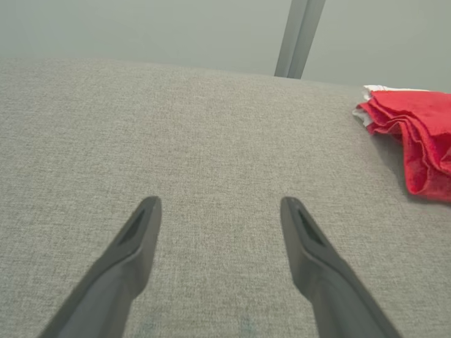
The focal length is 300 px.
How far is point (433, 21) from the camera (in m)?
0.610
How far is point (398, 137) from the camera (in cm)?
27.0
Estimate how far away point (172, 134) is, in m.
0.246
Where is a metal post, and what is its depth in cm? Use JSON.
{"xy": [300, 29], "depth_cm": 62.8}
